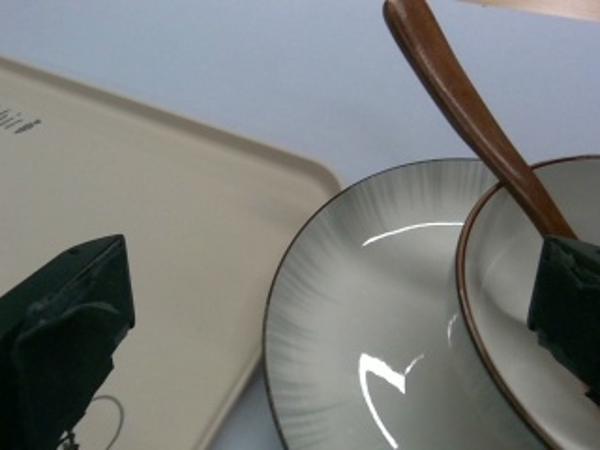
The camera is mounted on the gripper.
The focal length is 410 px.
### Depth of the plate at (366, 310) from the viewer?
19.1cm

### Measure the straight-line distance from the point at (201, 364) to the plate at (366, 310).
8.0cm

### Looking at this photo, is the spoon at (469, 113) or the point at (145, 27) farther from where the picture was taken?
the point at (145, 27)

### Report the depth value at the point at (224, 210).
23.8cm

